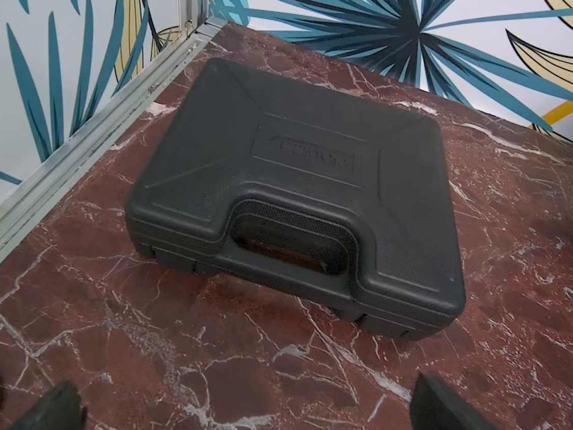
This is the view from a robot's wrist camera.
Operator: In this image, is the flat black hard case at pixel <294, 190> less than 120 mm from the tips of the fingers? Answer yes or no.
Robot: no
